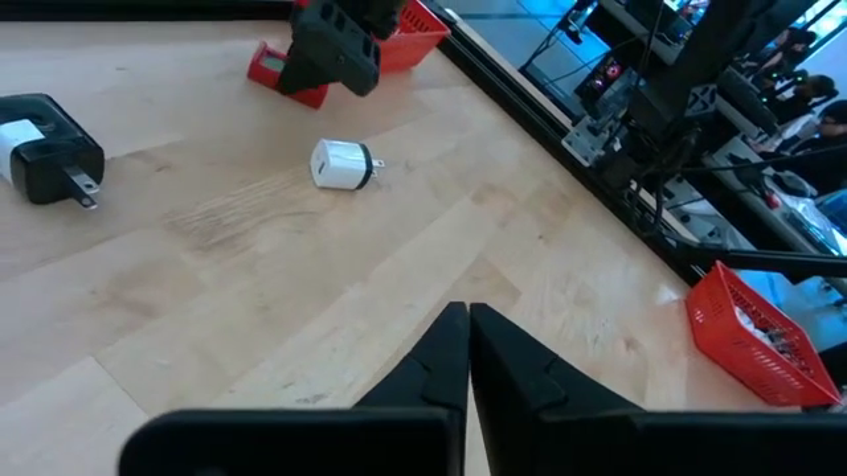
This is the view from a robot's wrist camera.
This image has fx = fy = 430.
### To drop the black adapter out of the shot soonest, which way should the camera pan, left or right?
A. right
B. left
A. right

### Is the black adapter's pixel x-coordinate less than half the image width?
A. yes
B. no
A. yes

